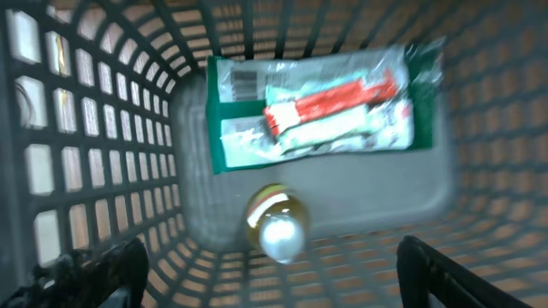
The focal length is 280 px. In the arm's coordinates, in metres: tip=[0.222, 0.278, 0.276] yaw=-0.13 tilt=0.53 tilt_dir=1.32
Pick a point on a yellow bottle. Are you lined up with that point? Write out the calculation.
Yellow bottle: at (276, 215)
Where the gripper would land: (262, 209)
Gap right in the image: about 0.009 m
Gap up in the image: about -0.002 m
Image right, in the arm's axes = (cos(yaw), sin(yaw)) = (cos(-0.13), sin(-0.13)) = (0.992, -0.130)
Image up, in the arm's axes = (-sin(yaw), cos(yaw)) = (0.130, 0.992)
Move = gap right * image right + gap up * image up = 0.009 * (0.992, -0.130) + (-0.002) * (0.130, 0.992) = (0.009, -0.003) m
Target = tip + move = (0.222, 0.278) + (0.009, -0.003) = (0.231, 0.275) m
Length of the move = sqrt(0.009^2 + (-0.003)^2) = 0.009 m
Lined up (within 0.02 m)? 0.009 < 0.02, so yes
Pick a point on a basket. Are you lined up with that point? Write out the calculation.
Basket: at (109, 182)
Where the gripper would land: (262, 209)
Gap right in the image: about -0.112 m
Gap up in the image: about 0.019 m
Image right, in the arm's axes = (cos(yaw), sin(yaw)) = (cos(-0.13), sin(-0.13)) = (0.992, -0.130)
Image up, in the arm's axes = (-sin(yaw), cos(yaw)) = (0.130, 0.992)
Move = gap right * image right + gap up * image up = -0.112 * (0.992, -0.130) + 0.019 * (0.130, 0.992) = (-0.109, 0.033) m
Target = tip + move = (0.222, 0.278) + (-0.109, 0.033) = (0.113, 0.311) m
Length of the move = sqrt((-0.109)^2 + 0.033^2) = 0.114 m
Lined up (within 0.02 m)? 0.114 >= 0.02, so no
